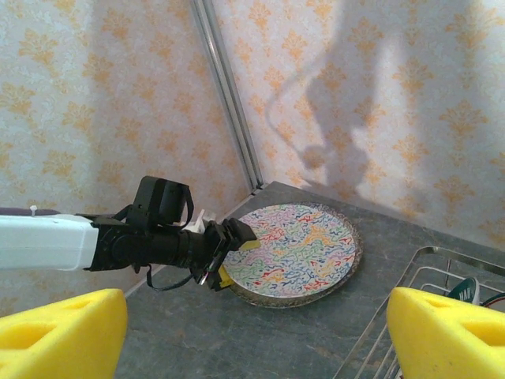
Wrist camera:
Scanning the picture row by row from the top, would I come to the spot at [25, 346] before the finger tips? no
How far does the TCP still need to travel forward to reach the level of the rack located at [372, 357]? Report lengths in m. 0.204 meters
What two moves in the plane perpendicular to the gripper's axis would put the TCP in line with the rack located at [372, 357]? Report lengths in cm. right by 15.9 centimeters / down by 31.8 centimeters
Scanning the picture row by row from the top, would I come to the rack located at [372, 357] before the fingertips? no
